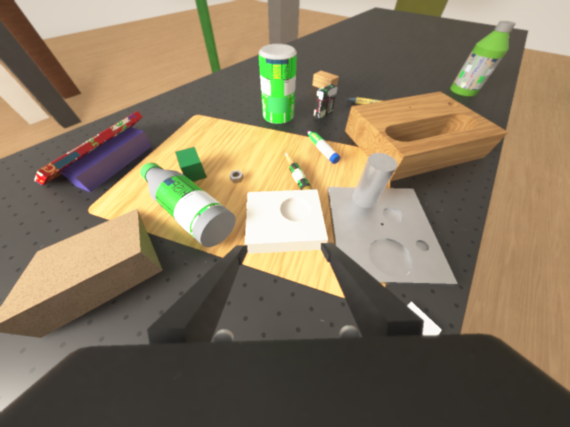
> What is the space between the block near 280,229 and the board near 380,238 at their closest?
1.4 centimetres
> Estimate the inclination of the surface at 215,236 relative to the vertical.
0 degrees
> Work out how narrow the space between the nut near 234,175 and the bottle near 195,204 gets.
5.4 centimetres
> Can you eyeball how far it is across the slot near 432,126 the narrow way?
4.8 centimetres
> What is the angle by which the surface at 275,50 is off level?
0 degrees
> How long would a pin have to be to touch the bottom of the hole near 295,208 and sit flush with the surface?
0.8 centimetres
